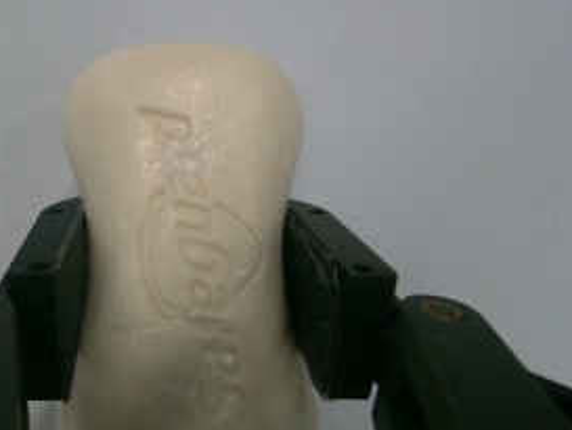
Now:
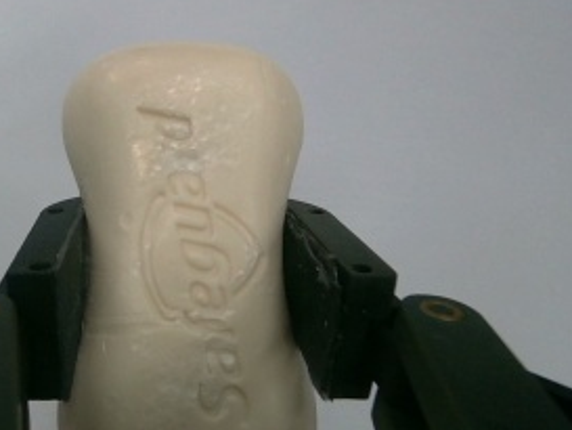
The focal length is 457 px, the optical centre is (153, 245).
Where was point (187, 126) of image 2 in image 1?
moved
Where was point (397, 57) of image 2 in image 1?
out of view
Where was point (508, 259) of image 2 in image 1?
[340, 114]
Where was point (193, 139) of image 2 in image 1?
moved
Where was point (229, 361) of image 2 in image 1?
moved
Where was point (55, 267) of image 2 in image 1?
on the gripper
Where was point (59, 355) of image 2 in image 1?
on the gripper
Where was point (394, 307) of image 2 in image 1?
on the gripper
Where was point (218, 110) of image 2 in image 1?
moved
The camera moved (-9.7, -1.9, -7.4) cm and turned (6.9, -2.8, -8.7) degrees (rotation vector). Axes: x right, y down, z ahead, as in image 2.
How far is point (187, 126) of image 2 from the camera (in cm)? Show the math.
In image 1: it moved, so can't triangulate
Depth by eye ≈ 8.4 cm
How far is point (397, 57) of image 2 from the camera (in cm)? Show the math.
In image 1: out of view, so can't triangulate
Depth by eye ≈ 23.1 cm
